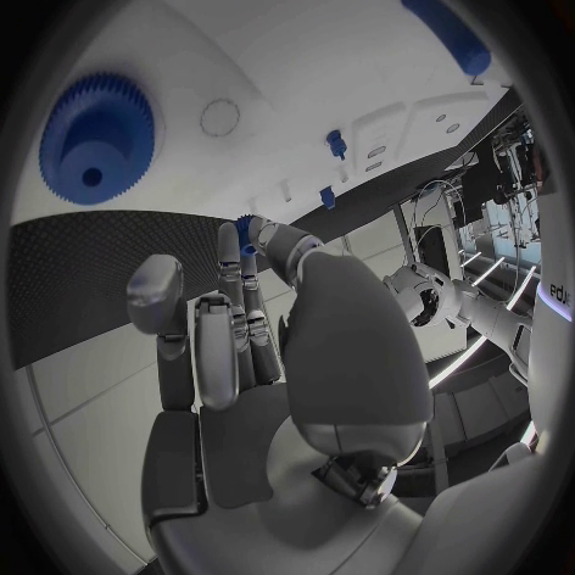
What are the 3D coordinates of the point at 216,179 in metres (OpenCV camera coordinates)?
(-0.063, -0.077, 0.127)

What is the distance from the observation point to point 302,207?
11.61 inches

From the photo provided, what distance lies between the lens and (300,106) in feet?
0.290

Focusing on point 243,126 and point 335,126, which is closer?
point 243,126

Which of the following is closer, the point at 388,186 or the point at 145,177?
the point at 145,177

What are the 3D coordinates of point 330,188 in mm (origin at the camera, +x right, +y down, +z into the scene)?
(70, -128, 244)

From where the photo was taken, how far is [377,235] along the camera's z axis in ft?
4.608

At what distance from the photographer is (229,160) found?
0.113 meters

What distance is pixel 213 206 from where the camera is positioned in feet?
0.539

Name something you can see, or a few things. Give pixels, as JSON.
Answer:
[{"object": "blue gear", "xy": [96, 137]}]

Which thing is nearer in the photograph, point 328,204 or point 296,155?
point 296,155

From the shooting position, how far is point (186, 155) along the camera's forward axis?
8.7 cm

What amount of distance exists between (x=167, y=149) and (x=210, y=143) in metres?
0.029

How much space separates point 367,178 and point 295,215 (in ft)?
0.484

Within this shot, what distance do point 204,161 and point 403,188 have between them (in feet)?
2.055

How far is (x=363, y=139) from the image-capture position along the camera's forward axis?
0.133m

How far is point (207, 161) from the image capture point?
0.338 ft

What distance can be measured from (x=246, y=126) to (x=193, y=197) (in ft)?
0.258
